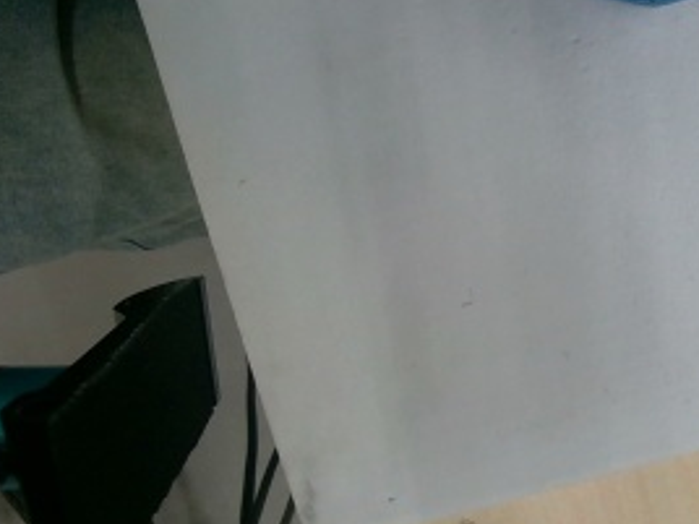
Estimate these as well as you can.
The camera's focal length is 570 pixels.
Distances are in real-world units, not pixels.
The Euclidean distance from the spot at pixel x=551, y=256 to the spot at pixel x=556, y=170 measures 0.037 meters.
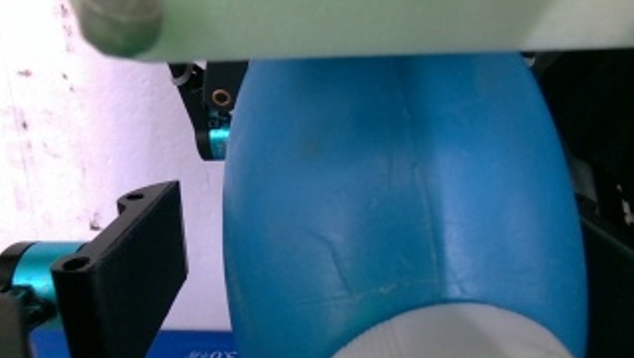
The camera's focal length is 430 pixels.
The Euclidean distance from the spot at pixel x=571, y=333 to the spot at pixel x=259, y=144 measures 0.056 meters.
